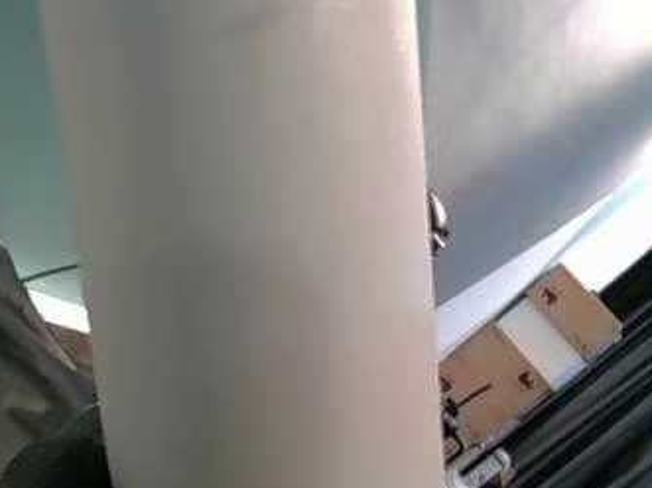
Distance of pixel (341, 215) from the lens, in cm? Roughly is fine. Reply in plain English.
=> The depth at pixel (341, 215) is 6 cm.
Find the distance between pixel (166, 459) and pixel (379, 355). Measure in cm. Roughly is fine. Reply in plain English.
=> Between pixel (166, 459) and pixel (379, 355), the distance is 2 cm.
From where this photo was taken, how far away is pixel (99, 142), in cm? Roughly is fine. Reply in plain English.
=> The picture puts pixel (99, 142) at a depth of 7 cm.
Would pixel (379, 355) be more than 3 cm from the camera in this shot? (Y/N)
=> Y
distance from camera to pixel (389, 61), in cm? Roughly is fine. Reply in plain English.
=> Looking through the camera, pixel (389, 61) is about 7 cm away.
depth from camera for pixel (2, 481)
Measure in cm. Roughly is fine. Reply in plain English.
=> Relative to the camera, pixel (2, 481) sits at a depth of 7 cm.
